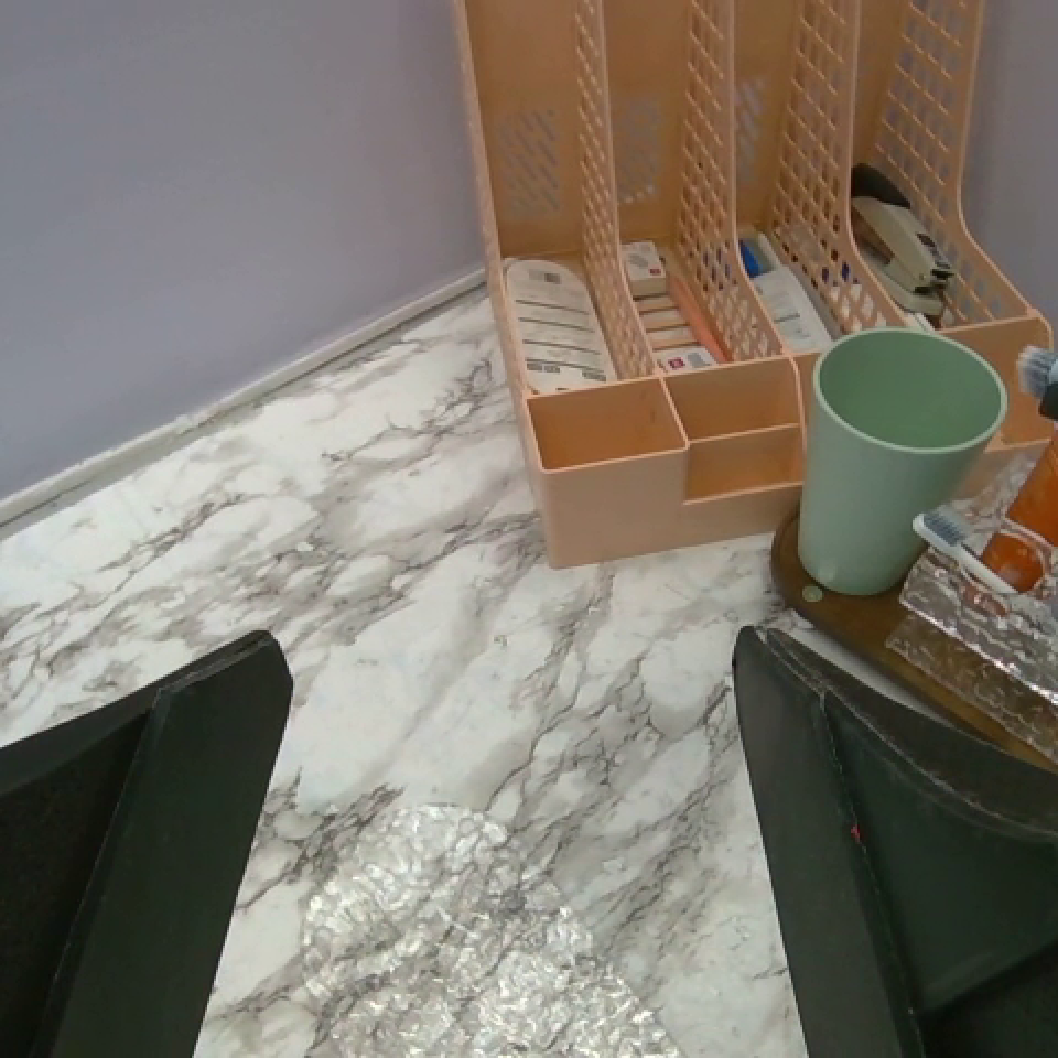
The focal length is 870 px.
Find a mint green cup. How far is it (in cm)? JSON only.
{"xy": [907, 406], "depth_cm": 44.6}
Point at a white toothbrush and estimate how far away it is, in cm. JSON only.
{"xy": [942, 527], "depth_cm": 38.8}
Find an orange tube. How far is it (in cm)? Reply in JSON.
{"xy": [1039, 508], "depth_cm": 39.7}
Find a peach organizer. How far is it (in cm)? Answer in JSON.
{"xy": [682, 126], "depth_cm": 65.0}
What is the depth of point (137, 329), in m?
0.598
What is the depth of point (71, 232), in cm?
53.5
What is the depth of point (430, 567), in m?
0.543
